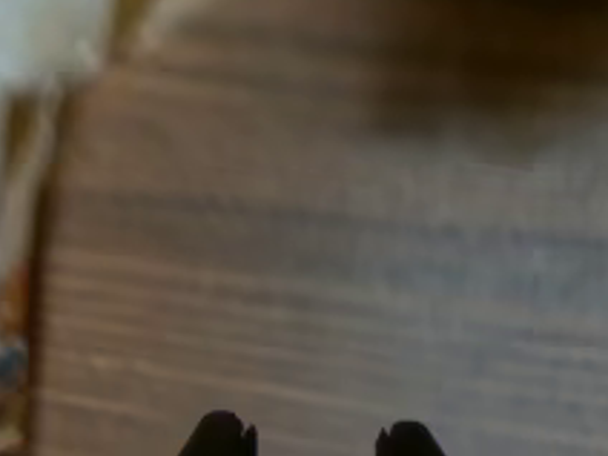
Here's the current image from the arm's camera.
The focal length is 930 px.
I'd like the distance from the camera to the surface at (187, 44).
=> 4.7 in
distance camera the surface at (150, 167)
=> 5.2 in
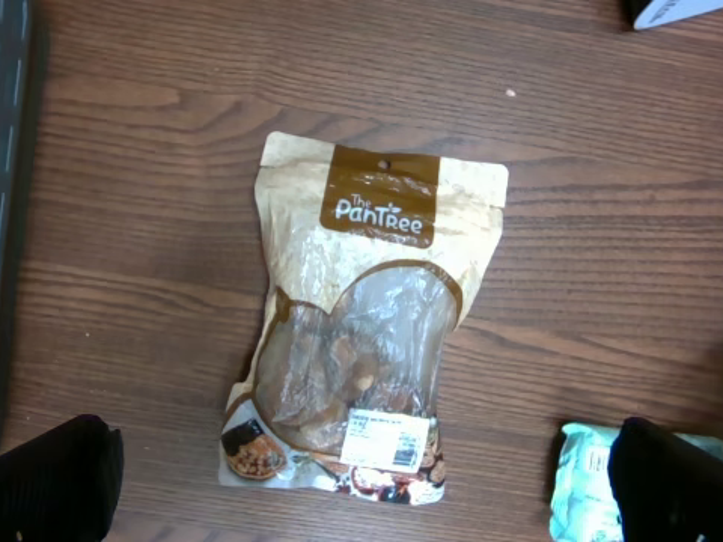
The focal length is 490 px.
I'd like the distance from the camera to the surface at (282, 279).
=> 11.5 in
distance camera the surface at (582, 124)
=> 13.4 in
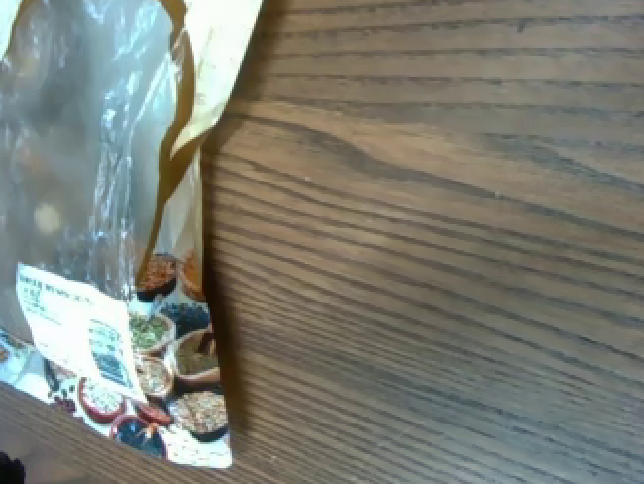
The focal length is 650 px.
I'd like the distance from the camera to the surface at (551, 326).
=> 6.5 in
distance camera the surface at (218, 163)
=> 8.3 in
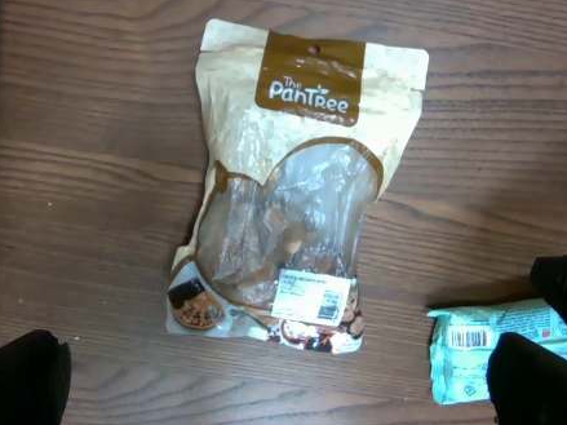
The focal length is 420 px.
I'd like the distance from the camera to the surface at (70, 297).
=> 12.4 in
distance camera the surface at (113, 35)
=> 11.5 in
